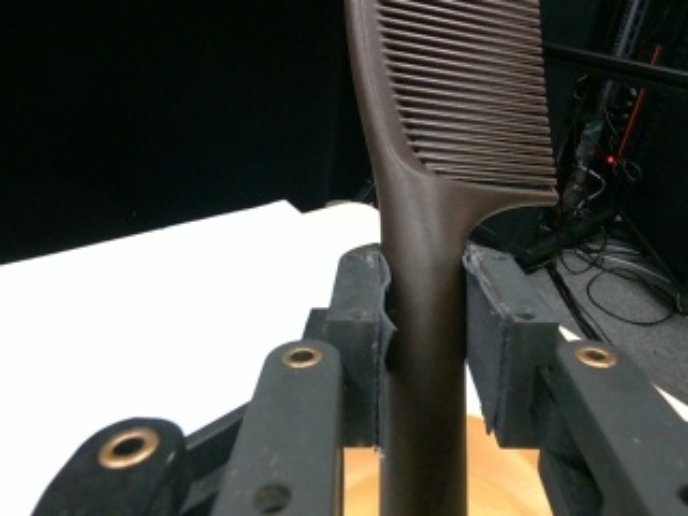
| the dark brown plastic comb at pixel (446, 138) ↔ the spot at (454, 379) distance (mm) | 46 |
| closest to lens, the dark brown plastic comb at pixel (446, 138) or the spot at (620, 220) | dark brown plastic comb at pixel (446, 138) |
| farther from camera (the spot at (454, 379) vs the spot at (235, 291)) | spot at (235, 291) |
| how much farther the spot at (297, 155) is than the spot at (112, 370) (mm) | 539 |
| foreground pick, the spot at (194, 342) vs the spot at (123, 443) | spot at (123, 443) |
